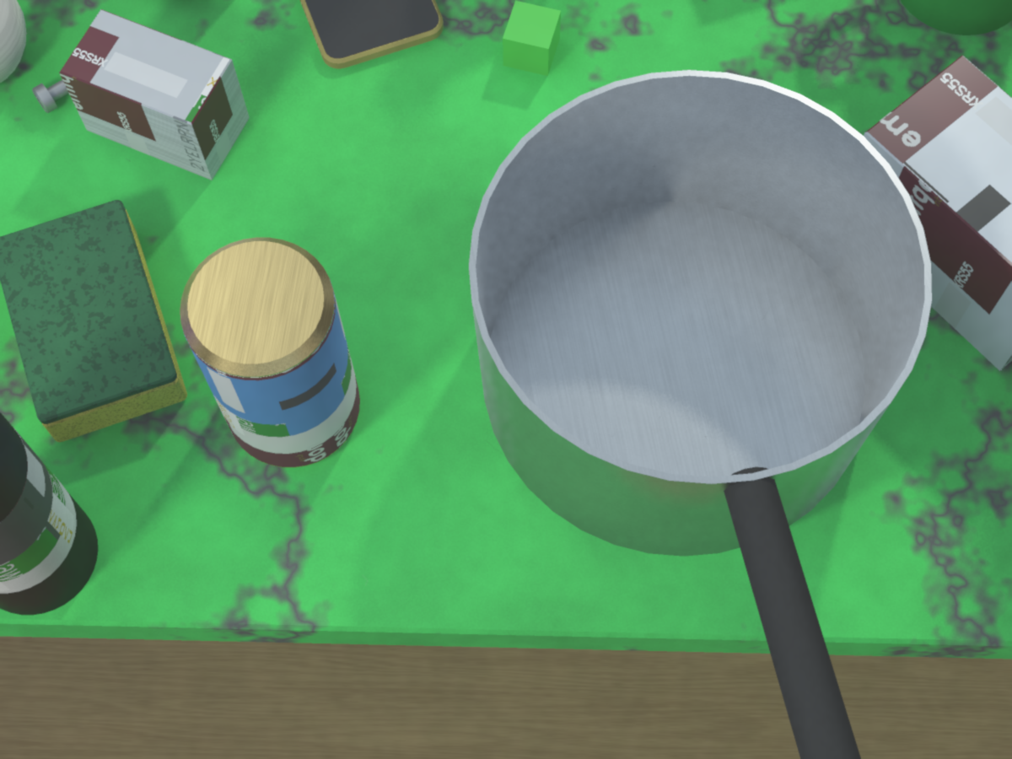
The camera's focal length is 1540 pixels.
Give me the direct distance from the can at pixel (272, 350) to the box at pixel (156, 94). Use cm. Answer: 19.9
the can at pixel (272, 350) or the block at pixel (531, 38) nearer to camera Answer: can
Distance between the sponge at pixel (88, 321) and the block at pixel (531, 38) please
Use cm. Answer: 27.5
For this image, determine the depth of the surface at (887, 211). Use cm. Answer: 70.0
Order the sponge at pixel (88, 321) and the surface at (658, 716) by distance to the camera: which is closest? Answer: sponge at pixel (88, 321)
